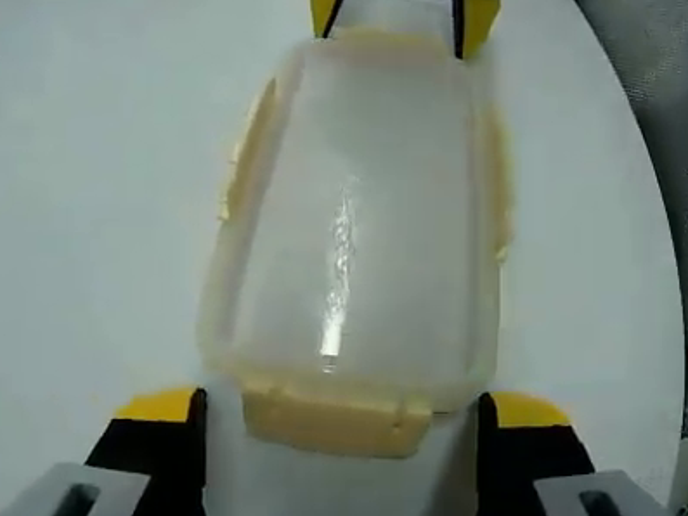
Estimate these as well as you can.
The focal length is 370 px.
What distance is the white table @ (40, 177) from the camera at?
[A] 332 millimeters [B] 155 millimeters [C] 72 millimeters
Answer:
B
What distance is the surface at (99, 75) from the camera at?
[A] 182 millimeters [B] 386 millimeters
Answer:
A
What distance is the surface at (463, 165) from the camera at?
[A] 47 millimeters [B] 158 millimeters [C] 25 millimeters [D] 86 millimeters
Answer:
B
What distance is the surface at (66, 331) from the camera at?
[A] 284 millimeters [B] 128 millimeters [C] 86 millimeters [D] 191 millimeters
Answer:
B
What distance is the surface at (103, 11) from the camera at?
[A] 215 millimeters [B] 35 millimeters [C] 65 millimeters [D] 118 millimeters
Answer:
A
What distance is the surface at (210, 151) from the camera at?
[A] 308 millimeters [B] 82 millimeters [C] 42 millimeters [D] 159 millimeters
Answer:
D
